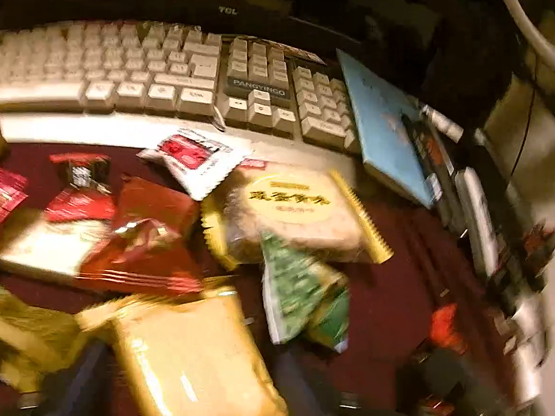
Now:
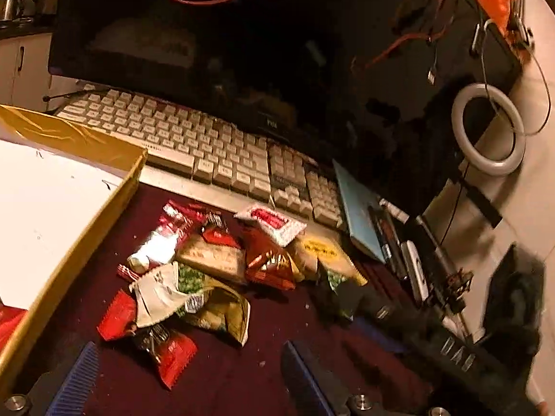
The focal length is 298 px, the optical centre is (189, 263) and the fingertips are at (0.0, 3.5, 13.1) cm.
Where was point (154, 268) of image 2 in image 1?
out of view
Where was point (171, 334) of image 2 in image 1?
out of view
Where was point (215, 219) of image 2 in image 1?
[78, 175]
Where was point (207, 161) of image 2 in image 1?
[105, 82]
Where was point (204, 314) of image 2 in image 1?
[1, 366]
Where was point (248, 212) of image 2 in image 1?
[163, 143]
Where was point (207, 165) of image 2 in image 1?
[102, 89]
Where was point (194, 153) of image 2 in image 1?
[89, 76]
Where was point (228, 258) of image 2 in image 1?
[77, 245]
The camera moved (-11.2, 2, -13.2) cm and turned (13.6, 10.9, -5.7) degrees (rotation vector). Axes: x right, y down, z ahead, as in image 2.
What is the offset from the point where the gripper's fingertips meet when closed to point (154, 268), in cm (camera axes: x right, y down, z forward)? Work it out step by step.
Match in image 1: out of view, so can't triangulate
Depth ~ 21.5 cm
Right of the camera = (x - centre x) * depth / focal length = (154 - 189) * 21.5 / 298 = -2.5 cm
Down from the camera = (y - centre y) * depth / focal length = (268 - 263) * 21.5 / 298 = 0.4 cm
Offset = (right, down, depth) - fingertips = (-2.5, 0.4, 21.5) - (0.0, 3.5, 13.1) = (-2.5, -3.1, 8.4) cm
Would closing now pinch that exact spot? no
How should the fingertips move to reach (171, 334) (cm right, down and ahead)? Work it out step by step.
Match in image 1: out of view, so can't triangulate
Depth ~ 18.3 cm
Right of the camera = (x - centre x) * depth / focal length = (171 - 189) * 18.3 / 298 = -1.1 cm
Down from the camera = (y - centre y) * depth / focal length = (334 - 263) * 18.3 / 298 = 4.4 cm
Offset = (right, down, depth) - fingertips = (-1.1, 4.4, 18.3) - (0.0, 3.5, 13.1) = (-1.1, 0.9, 5.2) cm
Would closing now pinch that exact spot? no
